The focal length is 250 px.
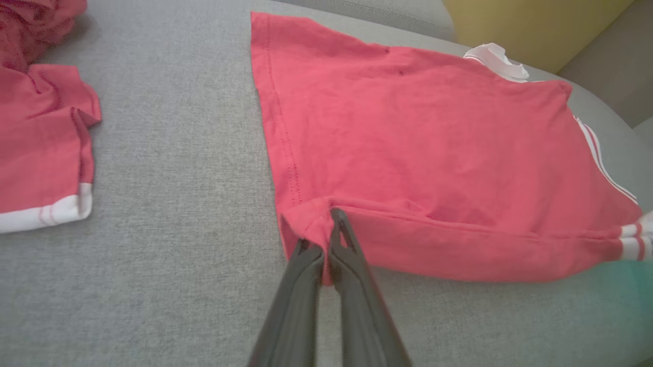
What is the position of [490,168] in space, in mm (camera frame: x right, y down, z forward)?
(157, -25, 236)

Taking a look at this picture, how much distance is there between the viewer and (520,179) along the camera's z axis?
0.241 m

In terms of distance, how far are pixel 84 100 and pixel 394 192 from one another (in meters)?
0.231

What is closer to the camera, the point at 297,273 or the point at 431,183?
the point at 297,273

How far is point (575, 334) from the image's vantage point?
20.1 cm

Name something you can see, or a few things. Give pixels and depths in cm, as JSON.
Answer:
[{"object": "yellow cushion", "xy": [535, 25], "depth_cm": 53.6}]

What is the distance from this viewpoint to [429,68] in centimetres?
29.3

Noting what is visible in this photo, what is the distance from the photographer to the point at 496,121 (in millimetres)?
276

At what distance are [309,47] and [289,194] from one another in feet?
0.560

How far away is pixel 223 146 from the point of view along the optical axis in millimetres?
179

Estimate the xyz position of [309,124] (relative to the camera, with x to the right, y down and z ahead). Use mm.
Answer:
(-14, -57, 203)

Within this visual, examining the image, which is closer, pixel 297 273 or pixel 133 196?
pixel 297 273

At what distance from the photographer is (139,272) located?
0.133 m

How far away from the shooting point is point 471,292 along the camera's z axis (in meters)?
0.184

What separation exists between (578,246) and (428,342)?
0.504 feet

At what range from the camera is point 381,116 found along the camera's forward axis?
22.9 cm

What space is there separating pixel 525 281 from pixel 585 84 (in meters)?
0.795

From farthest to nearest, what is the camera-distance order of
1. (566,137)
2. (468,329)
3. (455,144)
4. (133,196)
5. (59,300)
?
1. (566,137)
2. (455,144)
3. (468,329)
4. (133,196)
5. (59,300)
